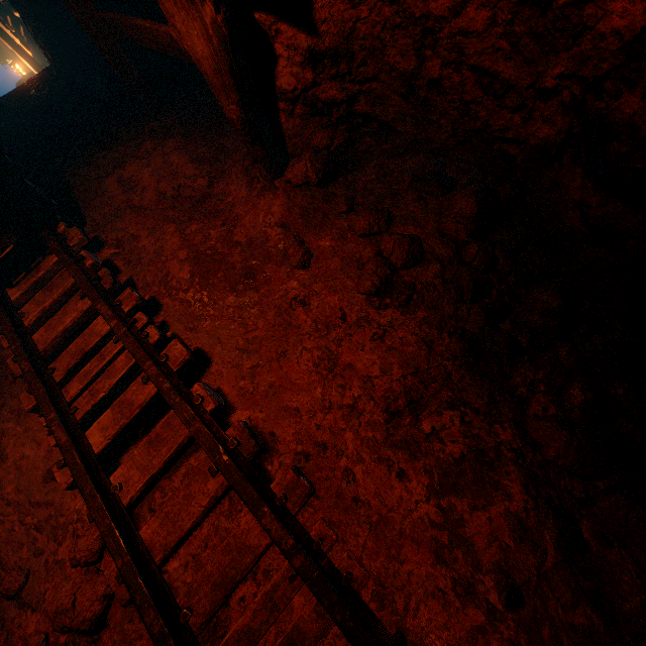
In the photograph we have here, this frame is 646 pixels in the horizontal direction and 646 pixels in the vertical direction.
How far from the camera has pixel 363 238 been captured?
2426 mm

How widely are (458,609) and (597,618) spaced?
1.78ft

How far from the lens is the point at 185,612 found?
1.62 metres

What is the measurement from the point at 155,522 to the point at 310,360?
129cm

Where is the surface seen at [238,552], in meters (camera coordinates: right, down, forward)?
(-0.44, 1.19, 1.68)

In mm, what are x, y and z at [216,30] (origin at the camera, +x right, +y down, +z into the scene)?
(-617, -1693, 1871)

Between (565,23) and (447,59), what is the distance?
1.96 ft

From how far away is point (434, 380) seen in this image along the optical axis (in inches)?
75.0

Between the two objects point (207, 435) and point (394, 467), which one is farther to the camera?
point (207, 435)

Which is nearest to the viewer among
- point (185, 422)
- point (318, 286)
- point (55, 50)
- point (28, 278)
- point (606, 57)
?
point (606, 57)

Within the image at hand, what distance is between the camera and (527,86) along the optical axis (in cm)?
171

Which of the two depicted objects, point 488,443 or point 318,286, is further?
point 318,286

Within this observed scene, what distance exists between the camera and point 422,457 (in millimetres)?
1699

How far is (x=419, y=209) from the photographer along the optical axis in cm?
232

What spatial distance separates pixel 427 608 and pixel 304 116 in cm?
305

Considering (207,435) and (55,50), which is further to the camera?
(55,50)

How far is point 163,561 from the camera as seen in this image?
1.77m

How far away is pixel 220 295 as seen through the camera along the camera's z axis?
2.65 m

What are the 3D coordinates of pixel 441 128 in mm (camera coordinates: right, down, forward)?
(812, -1330, 2211)

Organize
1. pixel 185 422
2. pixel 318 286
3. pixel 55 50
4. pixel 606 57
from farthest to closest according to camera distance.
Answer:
1. pixel 55 50
2. pixel 318 286
3. pixel 185 422
4. pixel 606 57

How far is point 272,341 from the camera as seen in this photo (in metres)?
2.35

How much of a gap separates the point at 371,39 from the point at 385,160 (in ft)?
2.80

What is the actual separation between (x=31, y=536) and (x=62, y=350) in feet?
4.72
